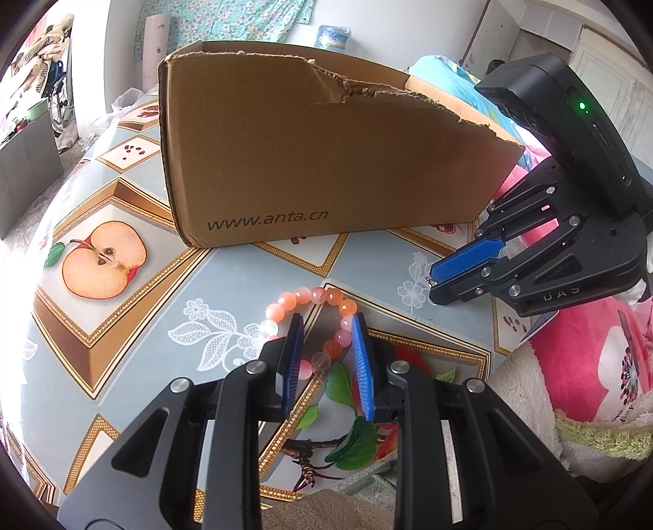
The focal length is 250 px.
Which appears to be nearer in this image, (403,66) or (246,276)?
(246,276)

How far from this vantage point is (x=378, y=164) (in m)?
0.142

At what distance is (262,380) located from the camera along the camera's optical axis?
74 millimetres

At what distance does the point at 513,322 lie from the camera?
6.95 inches

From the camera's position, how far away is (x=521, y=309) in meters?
0.096

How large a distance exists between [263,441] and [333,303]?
0.279ft

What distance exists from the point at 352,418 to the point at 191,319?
98 millimetres

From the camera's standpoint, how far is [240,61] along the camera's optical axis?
6.9 centimetres

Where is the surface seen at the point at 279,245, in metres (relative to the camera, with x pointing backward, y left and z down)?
(-0.164, 0.033, -0.009)

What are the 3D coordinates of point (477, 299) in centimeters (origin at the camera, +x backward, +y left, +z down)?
(-18.1, -12.5, 3.4)

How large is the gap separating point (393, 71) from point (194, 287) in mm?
369

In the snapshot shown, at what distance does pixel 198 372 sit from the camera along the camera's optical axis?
0.101m

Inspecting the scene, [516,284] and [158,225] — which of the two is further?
[158,225]

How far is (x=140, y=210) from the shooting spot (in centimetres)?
14.8

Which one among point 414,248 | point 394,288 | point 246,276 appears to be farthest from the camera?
point 414,248

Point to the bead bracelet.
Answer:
(314, 300)

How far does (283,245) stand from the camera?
16.6 cm

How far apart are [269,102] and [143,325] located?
12.7 cm
